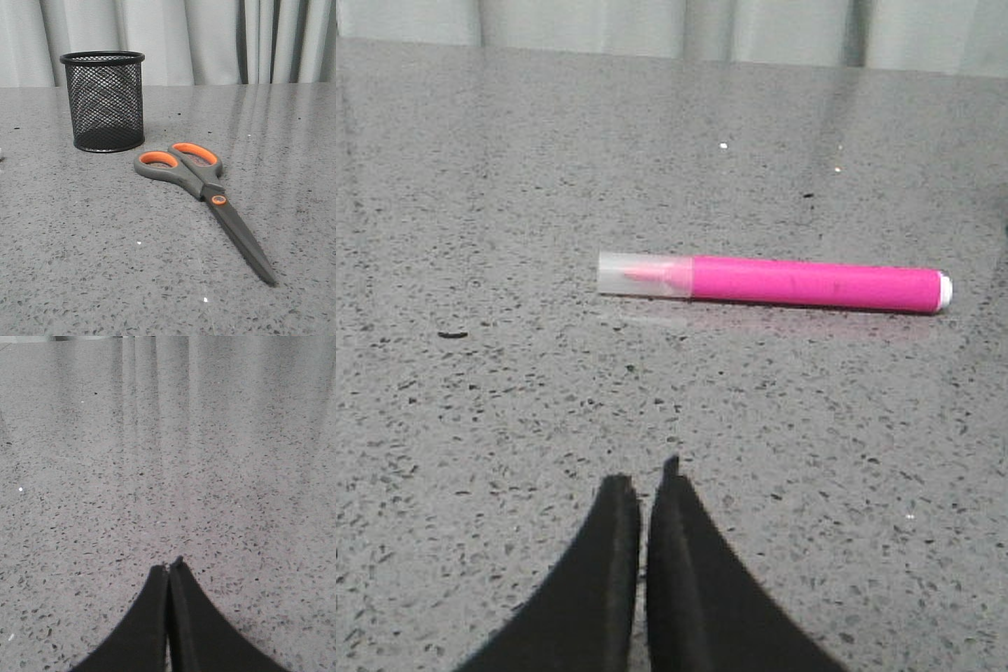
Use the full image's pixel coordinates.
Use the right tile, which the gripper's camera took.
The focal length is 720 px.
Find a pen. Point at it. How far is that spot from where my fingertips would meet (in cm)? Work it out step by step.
Where the fingertips would meet: pixel (646, 527), depth ≈ 11.6 cm
Pen: pixel (773, 279), depth ≈ 26.3 cm
Forward = object depth − fingertip depth = 26.3 − 11.6 = 14.7 cm
Right of the fingertips ≈ 4.6 cm
Down from the fingertips ≈ -4.9 cm
Straight-line distance = √(forward² + right² + down²) = √(14.7² + 4.6² + (-4.9)²) = 16.2 cm
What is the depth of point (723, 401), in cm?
22.2
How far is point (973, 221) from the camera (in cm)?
34.7
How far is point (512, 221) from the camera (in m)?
0.316
